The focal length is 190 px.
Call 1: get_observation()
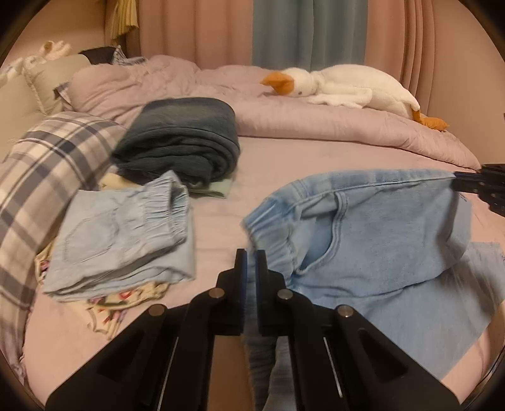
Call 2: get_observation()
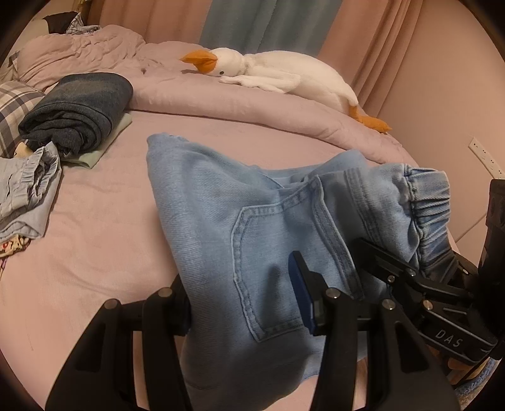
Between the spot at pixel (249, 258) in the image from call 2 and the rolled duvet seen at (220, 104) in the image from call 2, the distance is 41.0 centimeters.
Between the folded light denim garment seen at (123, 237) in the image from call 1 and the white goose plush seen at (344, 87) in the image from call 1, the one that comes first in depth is the folded light denim garment.
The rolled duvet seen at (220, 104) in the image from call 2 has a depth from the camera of 41.0 centimeters.
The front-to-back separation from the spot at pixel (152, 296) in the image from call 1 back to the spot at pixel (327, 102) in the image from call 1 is 33.4 centimeters.
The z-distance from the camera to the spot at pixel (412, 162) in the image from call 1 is 40.8 centimeters.
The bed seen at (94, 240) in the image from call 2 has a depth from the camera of 16.6 centimeters.
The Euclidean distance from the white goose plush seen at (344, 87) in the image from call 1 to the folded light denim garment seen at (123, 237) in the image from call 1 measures 76.4 centimeters.
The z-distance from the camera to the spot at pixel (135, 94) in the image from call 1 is 46.6 centimeters.
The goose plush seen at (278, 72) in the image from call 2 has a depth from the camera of 54.4 centimeters.
